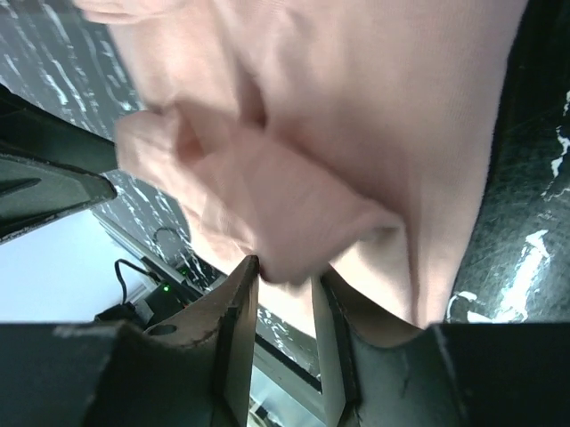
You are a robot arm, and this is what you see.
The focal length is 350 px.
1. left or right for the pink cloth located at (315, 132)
right
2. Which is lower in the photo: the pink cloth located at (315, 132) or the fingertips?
The fingertips.
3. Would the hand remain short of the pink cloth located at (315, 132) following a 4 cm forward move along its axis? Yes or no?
No.
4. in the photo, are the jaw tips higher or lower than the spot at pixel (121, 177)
Lower.
